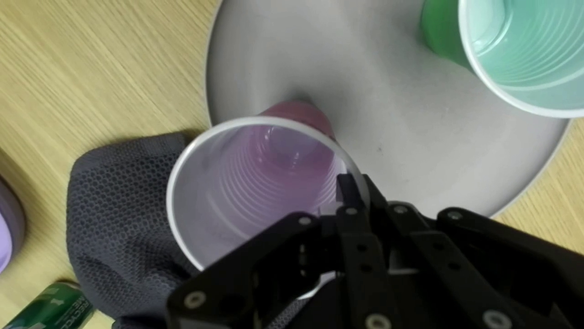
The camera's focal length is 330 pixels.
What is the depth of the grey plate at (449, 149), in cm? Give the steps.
Physical size: about 26.8 cm
Edges: (216, 17), (547, 161)
Size in the image = sqrt((547 - 216)^2 + (161 - 17)^2) = 361 px
Distance from the camera = focal length * physical size / size in the image = 330 * 26.8 / 361 = 24.5 cm
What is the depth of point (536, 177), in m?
0.250
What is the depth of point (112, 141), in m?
0.302
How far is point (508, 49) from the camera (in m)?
0.216
